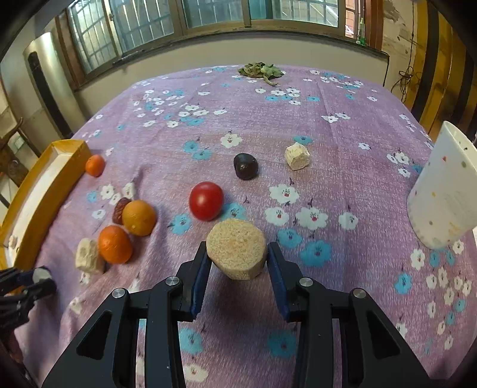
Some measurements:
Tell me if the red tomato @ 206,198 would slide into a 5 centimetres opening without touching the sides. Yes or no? yes
